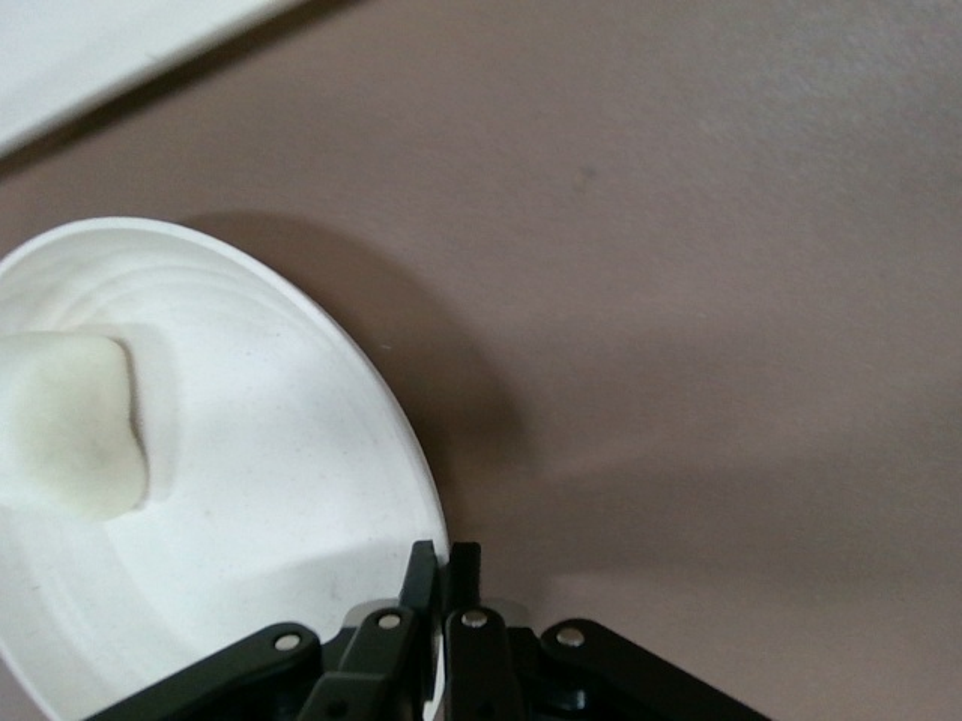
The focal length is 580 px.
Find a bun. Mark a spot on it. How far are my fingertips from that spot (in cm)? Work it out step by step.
Where the fingertips would meet: at (446, 574), depth ≈ 16.4 cm
Bun: at (68, 428), depth ≈ 19.1 cm
Ahead = object depth − fingertip depth = 19.1 − 16.4 = 2.7 cm
Right of the fingertips ≈ -12.7 cm
Down from the fingertips ≈ -3.8 cm
Straight-line distance = √(ahead² + right² + down²) = √(2.7² + (-12.7)² + (-3.8)²) = 13.5 cm
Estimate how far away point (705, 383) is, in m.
0.15
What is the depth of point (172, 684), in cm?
9.8
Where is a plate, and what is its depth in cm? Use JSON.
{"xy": [287, 496], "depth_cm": 19.2}
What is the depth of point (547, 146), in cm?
14.8
